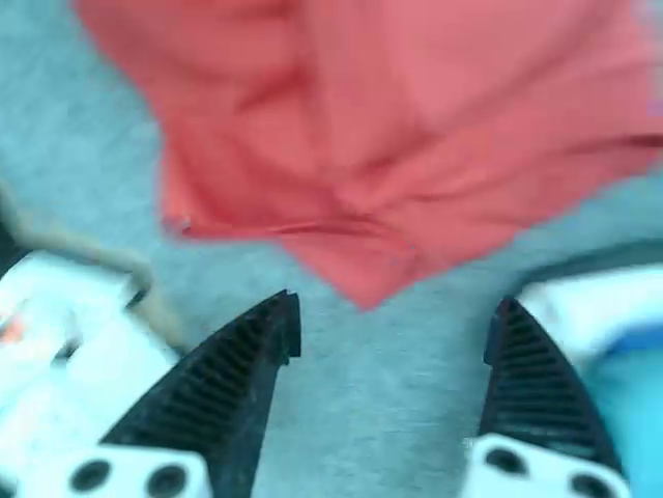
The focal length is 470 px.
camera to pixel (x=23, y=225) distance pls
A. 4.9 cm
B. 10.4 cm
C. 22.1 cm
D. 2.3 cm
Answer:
C
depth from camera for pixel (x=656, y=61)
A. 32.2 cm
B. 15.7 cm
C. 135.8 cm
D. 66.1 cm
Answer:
B
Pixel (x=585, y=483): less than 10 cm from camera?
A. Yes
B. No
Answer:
A
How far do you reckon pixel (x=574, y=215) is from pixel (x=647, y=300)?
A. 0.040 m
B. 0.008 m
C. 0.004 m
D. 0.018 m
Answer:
A
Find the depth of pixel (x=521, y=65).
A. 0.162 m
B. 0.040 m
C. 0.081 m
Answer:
A
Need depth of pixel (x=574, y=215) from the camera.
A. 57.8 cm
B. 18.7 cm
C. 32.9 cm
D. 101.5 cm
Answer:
B
